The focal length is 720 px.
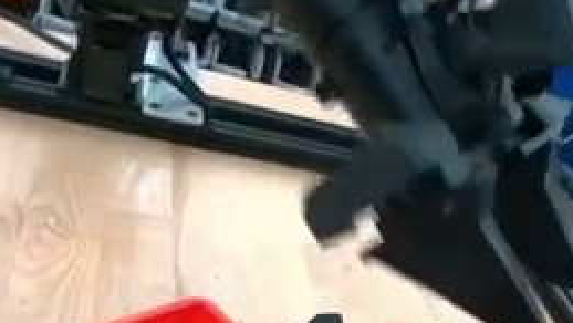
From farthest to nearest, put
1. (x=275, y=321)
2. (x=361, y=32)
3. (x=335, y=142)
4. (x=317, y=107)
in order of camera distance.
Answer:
(x=317, y=107) > (x=335, y=142) > (x=275, y=321) > (x=361, y=32)

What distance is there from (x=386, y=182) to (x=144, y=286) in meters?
0.240

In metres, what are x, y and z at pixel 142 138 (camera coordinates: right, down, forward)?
(-0.112, -0.017, 0.602)

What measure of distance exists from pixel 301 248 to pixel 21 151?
0.208 metres

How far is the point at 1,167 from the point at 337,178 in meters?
0.327

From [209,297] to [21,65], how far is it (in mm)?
281

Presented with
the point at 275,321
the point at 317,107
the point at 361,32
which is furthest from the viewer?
the point at 317,107

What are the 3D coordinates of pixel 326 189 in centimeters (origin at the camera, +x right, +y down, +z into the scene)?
(1.5, 1.0, 25.8)

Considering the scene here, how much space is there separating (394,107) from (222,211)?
31.8cm

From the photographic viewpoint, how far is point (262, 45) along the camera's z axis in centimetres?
216.8

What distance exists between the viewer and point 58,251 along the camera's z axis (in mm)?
449

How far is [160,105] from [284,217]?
0.144m

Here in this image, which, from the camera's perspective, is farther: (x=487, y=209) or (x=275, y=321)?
(x=275, y=321)

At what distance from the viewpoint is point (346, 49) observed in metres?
0.244

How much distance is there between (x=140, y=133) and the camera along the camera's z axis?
0.605 m

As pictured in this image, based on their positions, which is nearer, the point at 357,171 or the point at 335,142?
the point at 357,171

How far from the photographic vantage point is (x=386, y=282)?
20.61 inches

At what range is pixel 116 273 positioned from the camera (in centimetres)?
44.5

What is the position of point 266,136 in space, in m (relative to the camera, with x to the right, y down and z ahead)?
(-0.014, -0.021, 0.640)

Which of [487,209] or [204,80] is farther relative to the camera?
[204,80]

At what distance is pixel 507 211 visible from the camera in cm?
32.1

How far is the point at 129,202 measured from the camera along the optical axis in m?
0.516

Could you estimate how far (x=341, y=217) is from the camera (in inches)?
10.07
